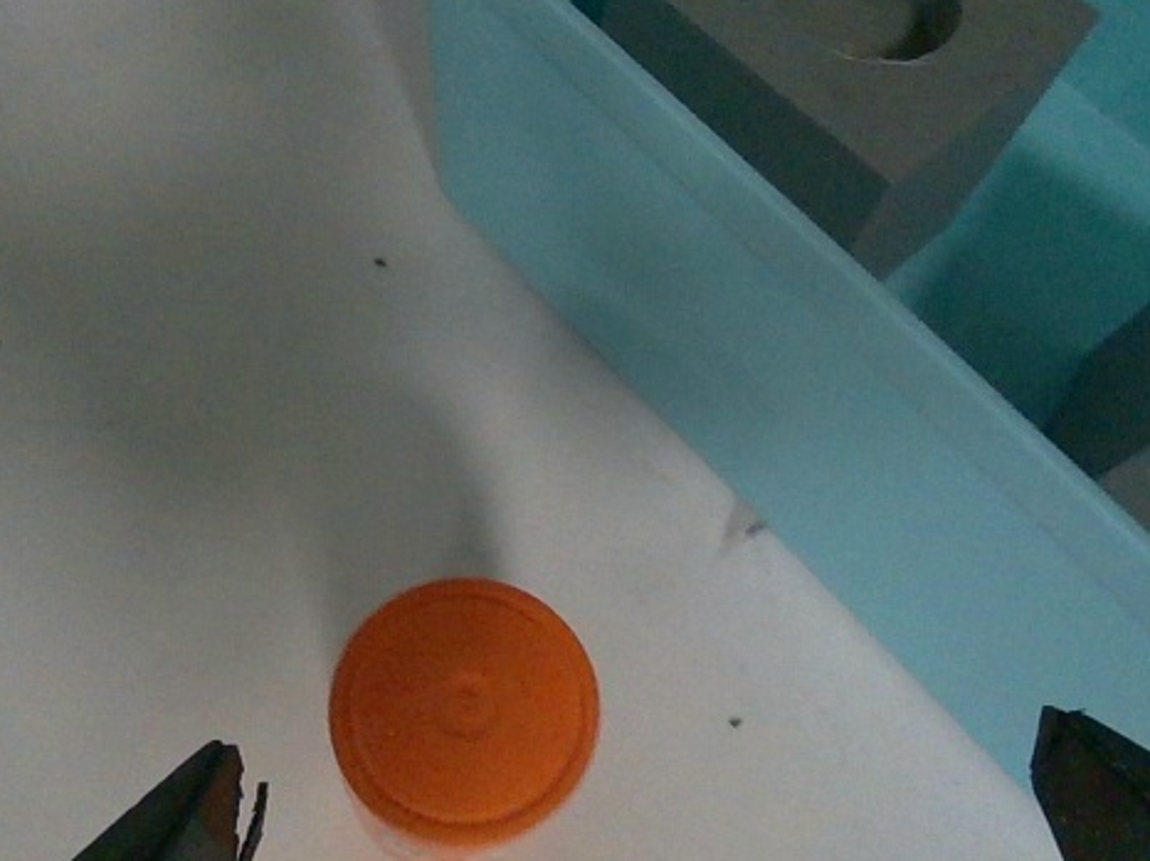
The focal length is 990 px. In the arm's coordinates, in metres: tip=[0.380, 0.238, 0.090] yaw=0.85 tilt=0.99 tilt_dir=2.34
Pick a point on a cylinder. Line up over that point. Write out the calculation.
Cylinder: at (465, 716)
Going straight down, the gripper lands at: (516, 846)
Offset right in the image ≈ -0.009 m
Offset up in the image ≈ 0.021 m
Image right, in the arm's axes = (cos(yaw), sin(yaw)) = (cos(0.85), sin(0.85)) = (0.660, 0.751)
Image up, in the arm's axes = (-sin(yaw), cos(yaw)) = (-0.751, 0.660)
Move = offset right · image right + offset up · image up = -0.009 · (0.660, 0.751) + 0.021 · (-0.751, 0.660) = (-0.022, 0.007) m
Goal = tip + move = (0.380, 0.238) + (-0.022, 0.007) = (0.358, 0.245) m
Distance to move = √((-0.022)² + 0.007²) = 0.023 m
Already lined up (within 0.02 m)? 0.023 ≥ 0.02, so no
